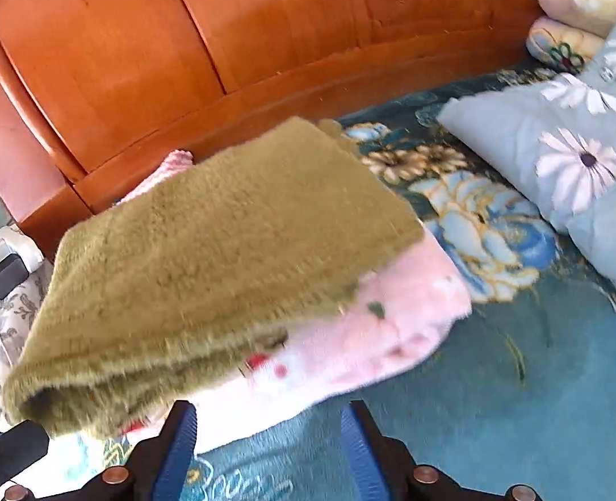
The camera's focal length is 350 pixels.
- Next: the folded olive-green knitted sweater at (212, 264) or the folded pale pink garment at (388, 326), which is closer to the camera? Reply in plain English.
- That would be the folded olive-green knitted sweater.
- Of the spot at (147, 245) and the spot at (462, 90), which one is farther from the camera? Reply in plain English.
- The spot at (462, 90) is more distant.
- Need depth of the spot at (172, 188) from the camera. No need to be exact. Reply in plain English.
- Roughly 11 inches.
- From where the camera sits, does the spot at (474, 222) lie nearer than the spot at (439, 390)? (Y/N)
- N.
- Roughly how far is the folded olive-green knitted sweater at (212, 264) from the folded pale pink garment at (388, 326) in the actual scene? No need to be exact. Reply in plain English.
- About 5 inches apart.
